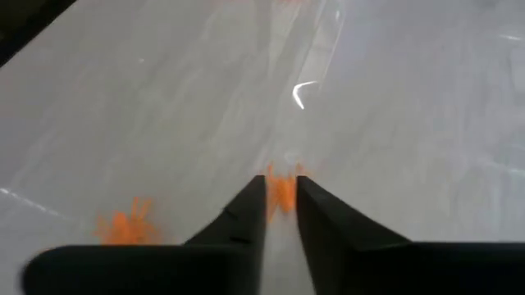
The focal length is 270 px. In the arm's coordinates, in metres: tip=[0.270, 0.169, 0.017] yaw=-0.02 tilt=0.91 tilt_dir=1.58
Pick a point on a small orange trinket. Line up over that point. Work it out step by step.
Small orange trinket: pixel (281, 192)
Spot straight below the gripper: (284, 211)
Error right in the image ~ 0.000 m
Error up in the image ~ 0.009 m
Image right, in the arm's axes = (cos(yaw), sin(yaw)) = (cos(-0.02), sin(-0.02)) = (1.000, -0.020)
Image up, in the arm's axes = (-sin(yaw), cos(yaw)) = (0.020, 1.000)
Move = error right * image right + error up * image up = 0.000 * (1.000, -0.020) + 0.009 * (0.020, 1.000) = (0.000, 0.009) m
Target = tip + move = (0.270, 0.169) + (0.000, 0.009) = (0.270, 0.178) m
Length of the move = sqrt(0.000**2 + 0.009**2) = 0.009 m
Lined up to begin with (within 0.02 m)? 0.009 < 0.02, so yes
